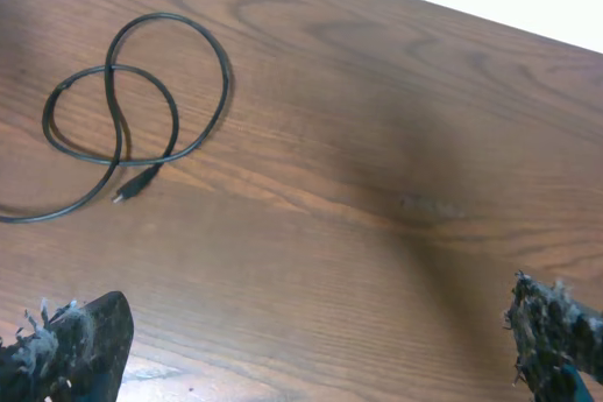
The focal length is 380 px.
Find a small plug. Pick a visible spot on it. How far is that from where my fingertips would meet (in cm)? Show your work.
Where the fingertips would meet: pixel (308, 329), depth ≈ 9.5 cm
Small plug: pixel (139, 182), depth ≈ 40.4 cm
Forward = object depth - fingertip depth = 40.4 - 9.5 = 30.9 cm
Right of the fingertips ≈ -18.3 cm
Down from the fingertips ≈ -4.3 cm
Total distance = √(forward² + right² + down²) = √(30.9² + (-18.3)² + (-4.3)²) = 36.2 cm
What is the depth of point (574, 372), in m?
0.07
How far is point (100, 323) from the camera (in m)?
0.08
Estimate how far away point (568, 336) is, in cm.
7.3
